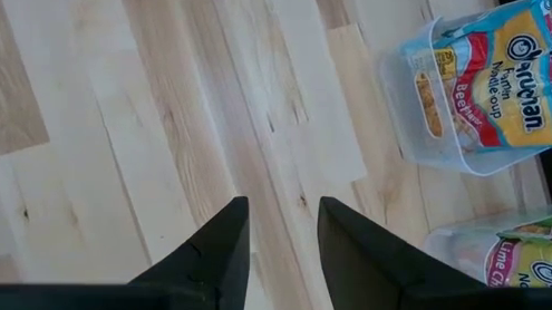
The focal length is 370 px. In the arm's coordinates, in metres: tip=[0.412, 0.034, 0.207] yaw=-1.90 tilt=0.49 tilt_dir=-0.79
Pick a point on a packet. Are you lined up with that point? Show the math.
Packet: at (497, 71)
Where the gripper would land: (207, 190)
Offset right in the picture ≈ 0.241 m
Offset up in the picture ≈ 0.102 m
Picture right, in the arm's axes = (cos(yaw), sin(yaw)) = (cos(-1.90), sin(-1.90)) = (-0.323, -0.946)
Picture up, in the arm's axes = (-sin(yaw), cos(yaw)) = (0.946, -0.323)
Move = offset right × picture right + offset up × picture up = 0.241 × (-0.323, -0.946) + 0.102 × (0.946, -0.323) = (0.019, -0.261) m
New position = tip + move = (0.412, 0.034) + (0.019, -0.261) = (0.431, -0.227) m
Length of the move = √(0.019² + (-0.261)²) = 0.262 m
Lined up (within 0.02 m)? 0.262 ≥ 0.02, so no
